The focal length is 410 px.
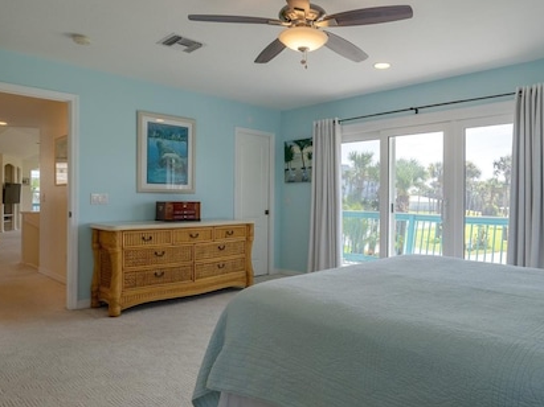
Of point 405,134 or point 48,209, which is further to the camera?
point 48,209

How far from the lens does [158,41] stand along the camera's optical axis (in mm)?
3496

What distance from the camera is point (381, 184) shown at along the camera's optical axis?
501 centimetres

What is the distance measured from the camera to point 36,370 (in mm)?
2615

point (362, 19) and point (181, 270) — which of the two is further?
point (181, 270)

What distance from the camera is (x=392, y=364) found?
1.15 metres

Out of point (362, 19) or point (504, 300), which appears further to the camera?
point (362, 19)

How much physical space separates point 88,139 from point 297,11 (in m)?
2.84

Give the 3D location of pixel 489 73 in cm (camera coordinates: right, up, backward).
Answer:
(219, 130, -414)

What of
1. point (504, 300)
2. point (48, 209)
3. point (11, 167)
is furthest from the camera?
point (11, 167)

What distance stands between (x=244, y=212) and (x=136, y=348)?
2.91 meters

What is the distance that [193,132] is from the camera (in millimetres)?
5126

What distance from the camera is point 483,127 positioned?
4227 millimetres

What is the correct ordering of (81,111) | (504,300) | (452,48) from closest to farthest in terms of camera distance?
1. (504,300)
2. (452,48)
3. (81,111)

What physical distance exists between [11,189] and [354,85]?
11570 mm

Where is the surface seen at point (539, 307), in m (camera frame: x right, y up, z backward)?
(0.98, -0.38, -1.45)

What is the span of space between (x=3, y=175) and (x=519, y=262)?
13234mm

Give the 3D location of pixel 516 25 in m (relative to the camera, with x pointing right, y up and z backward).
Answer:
(1.83, 1.33, -3.09)

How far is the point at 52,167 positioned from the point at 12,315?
2.37 metres

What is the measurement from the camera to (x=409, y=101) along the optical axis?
186 inches

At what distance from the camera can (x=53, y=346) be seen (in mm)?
3050

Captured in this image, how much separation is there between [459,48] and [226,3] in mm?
2052

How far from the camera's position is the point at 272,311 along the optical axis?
5.03 feet
